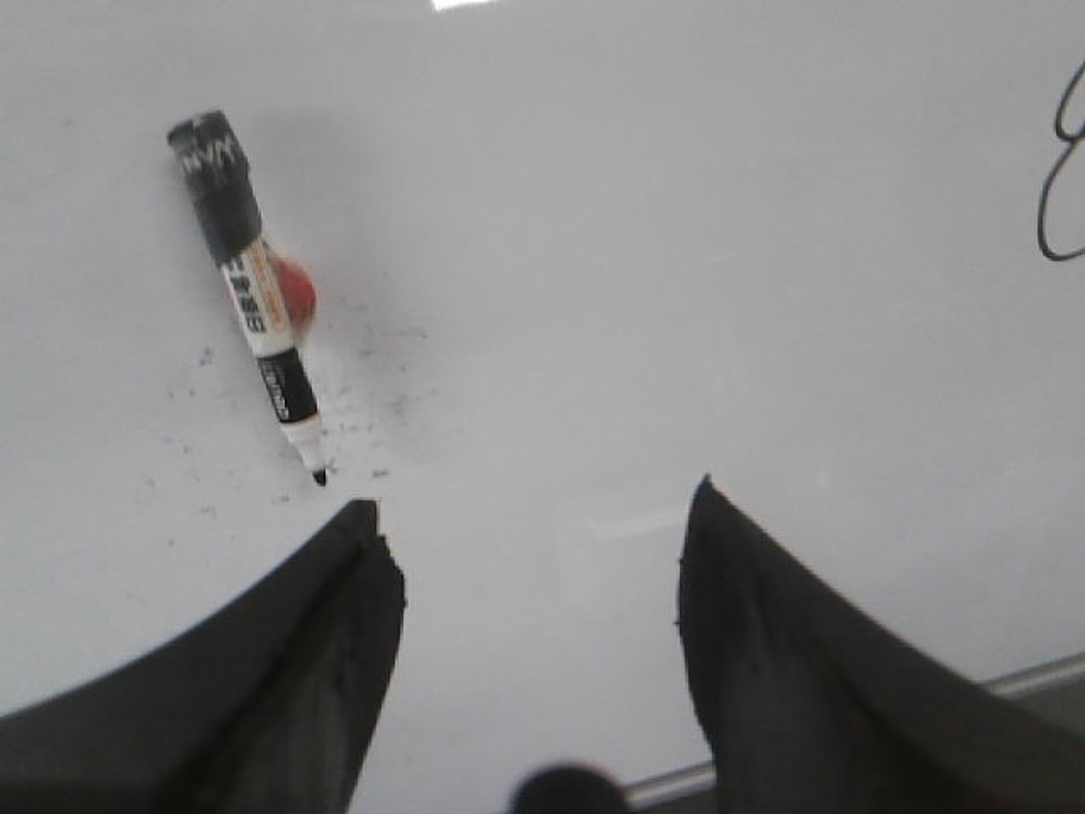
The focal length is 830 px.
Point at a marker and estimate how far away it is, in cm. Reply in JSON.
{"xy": [212, 161], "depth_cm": 25.8}
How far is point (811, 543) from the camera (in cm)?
39.2
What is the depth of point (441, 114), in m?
0.291
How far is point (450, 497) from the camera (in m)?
0.349
